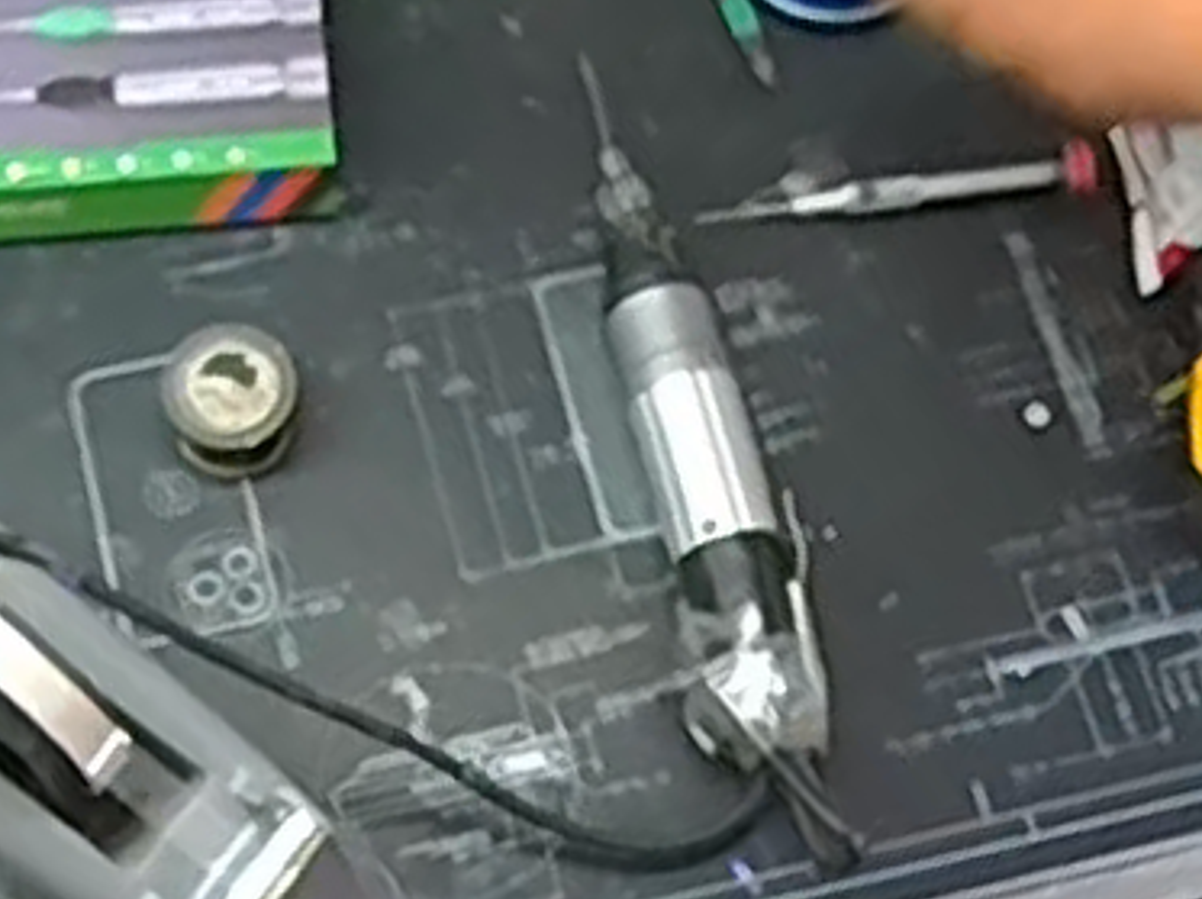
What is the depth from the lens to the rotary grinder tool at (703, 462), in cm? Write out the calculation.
Opposite edges: (581, 54), (841, 869)
True size across the view ≈ 25.4 cm
Size in pixels = √((841 - 581)² + (869 - 54)²) = 855 px
Focal length ≈ 1960 px
Depth = focal length × true size / size in pixels = 1960 × 25.4 / 855 = 58.2 cm
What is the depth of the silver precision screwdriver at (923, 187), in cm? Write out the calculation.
Opposite edges: (703, 213), (1100, 162)
True size across the view ≈ 12.7 cm
Size in pixels = √((1100 - 703)² + (213 - 162)²) = 400 px
Depth = focal length × true size / size in pixels = 1960 × 12.7 / 400 = 62.2 cm
